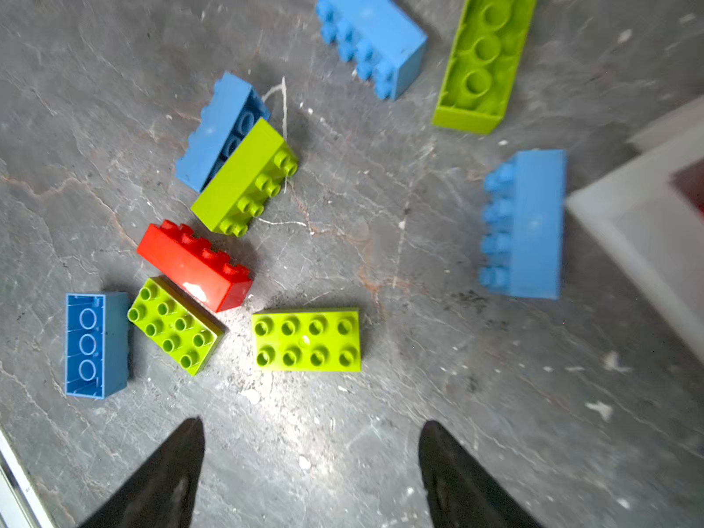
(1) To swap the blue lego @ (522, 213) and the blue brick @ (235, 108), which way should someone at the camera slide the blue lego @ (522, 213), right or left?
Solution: left
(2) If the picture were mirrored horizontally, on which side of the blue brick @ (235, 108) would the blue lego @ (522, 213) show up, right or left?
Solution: left
